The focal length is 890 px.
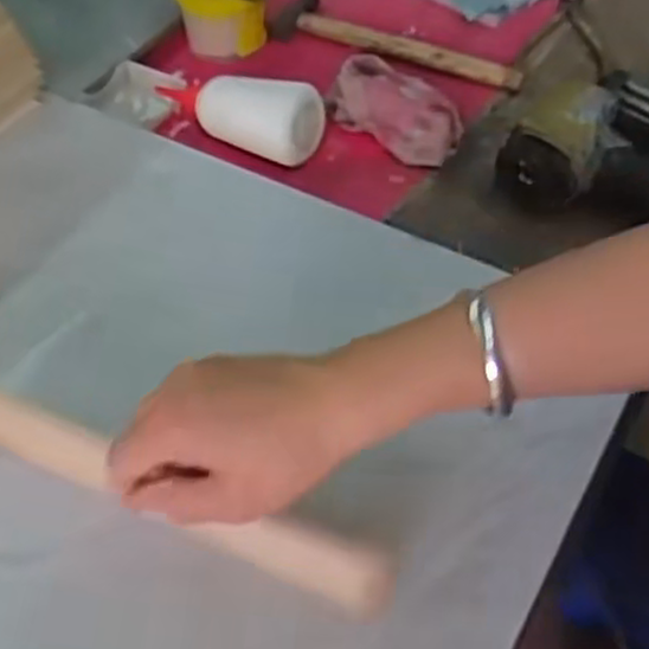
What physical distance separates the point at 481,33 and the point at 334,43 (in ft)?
0.47

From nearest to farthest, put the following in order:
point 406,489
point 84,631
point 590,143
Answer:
point 84,631 → point 406,489 → point 590,143

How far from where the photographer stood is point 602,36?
0.82 m

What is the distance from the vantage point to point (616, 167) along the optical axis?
652mm

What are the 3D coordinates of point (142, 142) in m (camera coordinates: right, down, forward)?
(-0.148, -0.149, 0.721)

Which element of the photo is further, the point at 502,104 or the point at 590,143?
the point at 502,104

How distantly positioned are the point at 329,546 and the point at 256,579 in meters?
0.06

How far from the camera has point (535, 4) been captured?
857mm

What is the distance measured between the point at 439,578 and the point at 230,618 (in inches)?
4.44

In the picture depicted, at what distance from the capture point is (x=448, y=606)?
0.47 metres

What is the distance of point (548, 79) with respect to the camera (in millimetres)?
770

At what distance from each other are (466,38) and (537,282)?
50.5 centimetres

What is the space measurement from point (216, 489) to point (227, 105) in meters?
0.40

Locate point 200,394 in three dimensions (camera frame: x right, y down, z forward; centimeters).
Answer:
(-5.7, 3.2, 41.3)

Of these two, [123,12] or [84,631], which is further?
[123,12]

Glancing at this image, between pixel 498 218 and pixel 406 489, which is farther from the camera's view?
pixel 498 218

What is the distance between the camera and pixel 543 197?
65.7 centimetres

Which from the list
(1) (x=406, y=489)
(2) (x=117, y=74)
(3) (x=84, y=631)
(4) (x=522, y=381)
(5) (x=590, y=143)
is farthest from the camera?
(2) (x=117, y=74)

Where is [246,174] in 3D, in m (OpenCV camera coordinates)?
(-0.061, -0.117, 0.691)

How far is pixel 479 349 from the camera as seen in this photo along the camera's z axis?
41.2 cm

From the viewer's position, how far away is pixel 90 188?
698mm

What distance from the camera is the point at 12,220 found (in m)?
0.69

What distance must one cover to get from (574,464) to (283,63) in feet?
1.64
